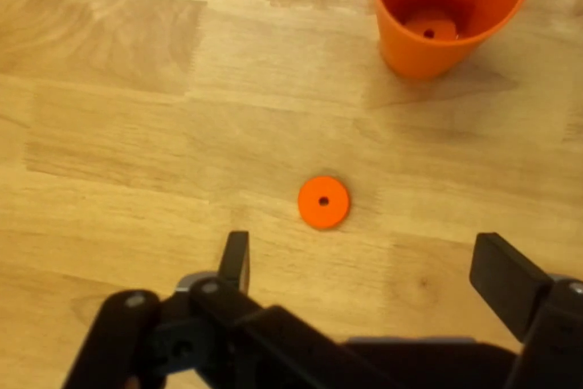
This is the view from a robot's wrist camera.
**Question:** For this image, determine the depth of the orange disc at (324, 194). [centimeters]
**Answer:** around 29.0cm

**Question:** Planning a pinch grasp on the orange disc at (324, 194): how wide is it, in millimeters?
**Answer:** around 35mm

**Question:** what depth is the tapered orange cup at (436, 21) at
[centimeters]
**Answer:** around 29.3cm

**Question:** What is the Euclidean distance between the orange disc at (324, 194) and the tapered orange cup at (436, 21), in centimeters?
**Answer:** around 14.4cm

